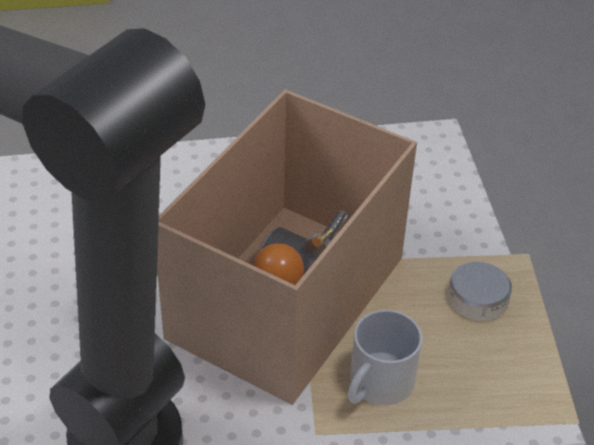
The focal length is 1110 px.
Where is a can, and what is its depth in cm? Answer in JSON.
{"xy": [479, 291], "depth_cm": 149.1}
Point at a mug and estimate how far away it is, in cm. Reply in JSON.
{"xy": [384, 344], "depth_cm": 144.0}
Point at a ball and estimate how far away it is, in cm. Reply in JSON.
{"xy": [280, 262], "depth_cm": 141.4}
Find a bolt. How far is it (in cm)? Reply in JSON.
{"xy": [334, 227], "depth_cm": 147.6}
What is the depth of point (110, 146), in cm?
87.7
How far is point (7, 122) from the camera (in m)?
2.797
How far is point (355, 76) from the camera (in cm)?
296.5
